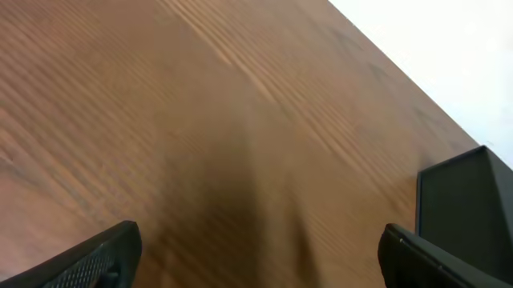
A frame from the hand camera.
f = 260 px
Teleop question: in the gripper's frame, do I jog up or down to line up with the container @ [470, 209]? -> down
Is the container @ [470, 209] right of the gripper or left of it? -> right
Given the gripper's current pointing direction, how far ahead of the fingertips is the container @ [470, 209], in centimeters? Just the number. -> 12.8
